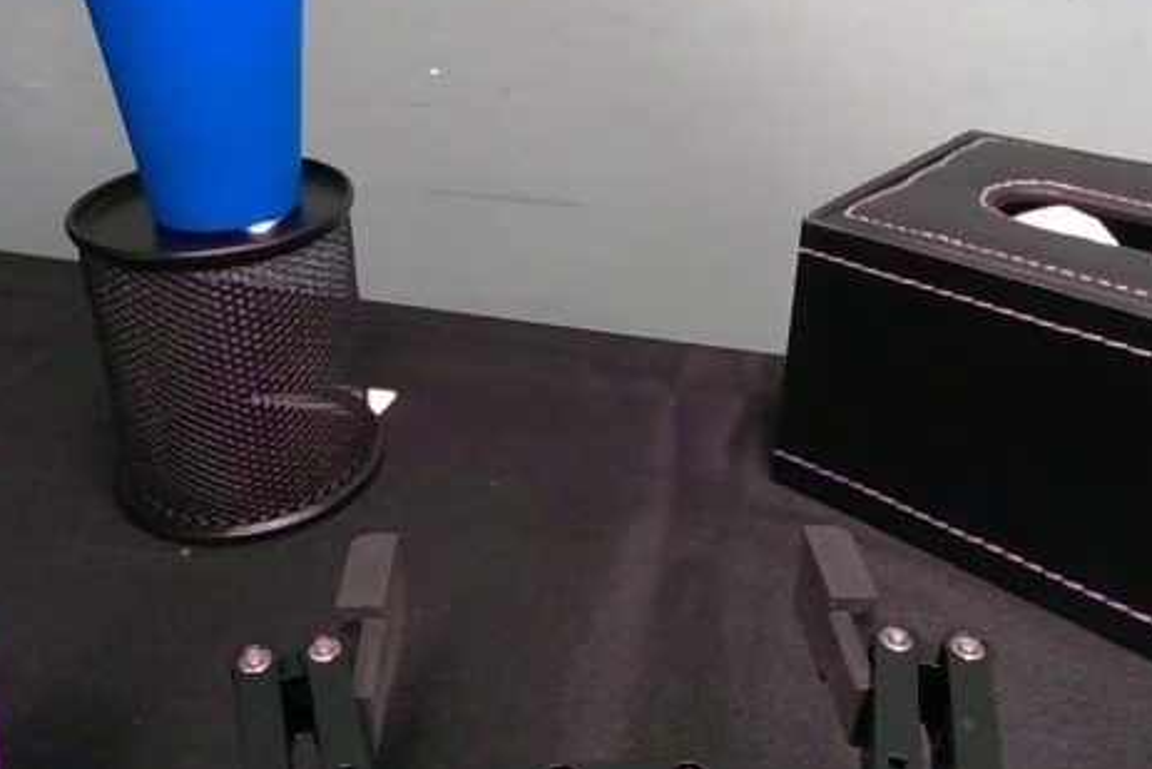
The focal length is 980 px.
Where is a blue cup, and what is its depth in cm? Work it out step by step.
Pixel: (195, 3)
Opposite edges: (110, 75), (299, 75)
Size in pixels = 299 - 110 = 189 px
True size ≈ 5.0 cm
Depth = focal length * true size / size in pixels = 980 * 5.0 / 189 = 25.9 cm
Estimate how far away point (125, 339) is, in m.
0.28
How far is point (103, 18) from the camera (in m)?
0.26
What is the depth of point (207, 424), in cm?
28.8
